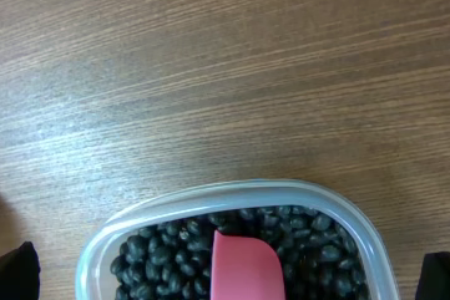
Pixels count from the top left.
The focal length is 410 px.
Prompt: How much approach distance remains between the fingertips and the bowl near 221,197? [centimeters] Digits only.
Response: 8.9

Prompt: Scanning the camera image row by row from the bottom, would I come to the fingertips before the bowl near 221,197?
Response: yes

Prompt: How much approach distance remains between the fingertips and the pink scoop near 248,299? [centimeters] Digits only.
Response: 6.3

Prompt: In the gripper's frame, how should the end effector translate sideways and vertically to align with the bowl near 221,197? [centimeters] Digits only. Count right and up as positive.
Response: [-0.7, -4.2]

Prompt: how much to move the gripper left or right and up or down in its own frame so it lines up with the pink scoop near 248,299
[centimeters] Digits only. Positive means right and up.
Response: [0.6, -8.0]

